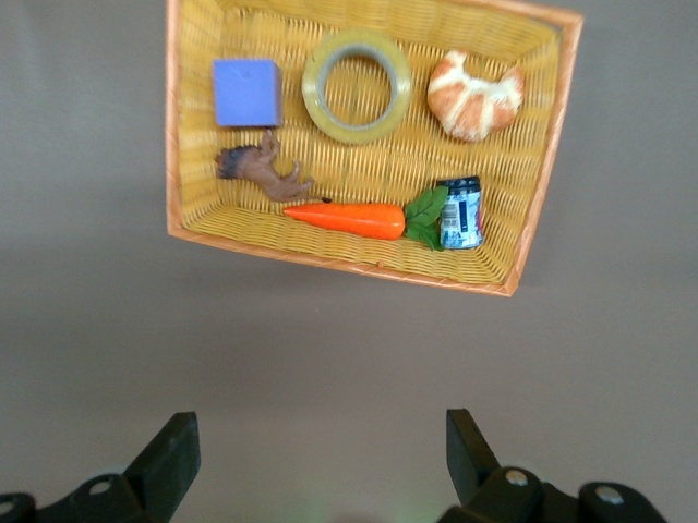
Suppose the robot spins its wrist half a turn around the camera's viewing axis. Would the croissant then appear left or right of the tape?

Left.

Suppose the croissant stays put and the tape is blown away from it. Would the tape drift to the right in the photo?

No.

